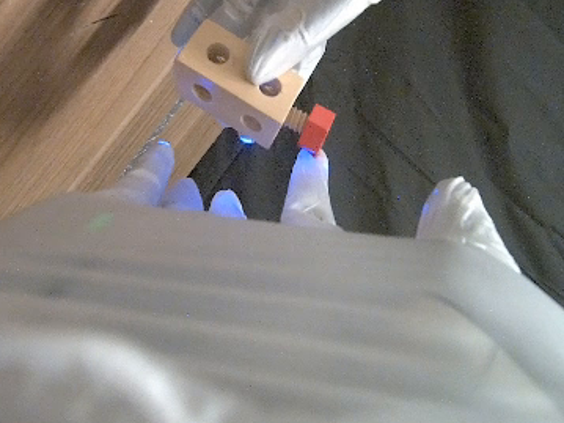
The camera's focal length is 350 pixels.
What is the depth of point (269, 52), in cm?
18.4
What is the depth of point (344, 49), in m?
0.722
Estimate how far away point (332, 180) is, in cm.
70.2
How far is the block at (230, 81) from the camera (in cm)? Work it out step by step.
Physical size ≈ 6.3 cm
Edge pixels: (181, 51), (287, 116)
Size in the image = √((287 - 181)² + (116 - 51)²) = 124 px
Distance = focal length × physical size / size in the image = 350 × 6.3 / 124 = 17.8 cm
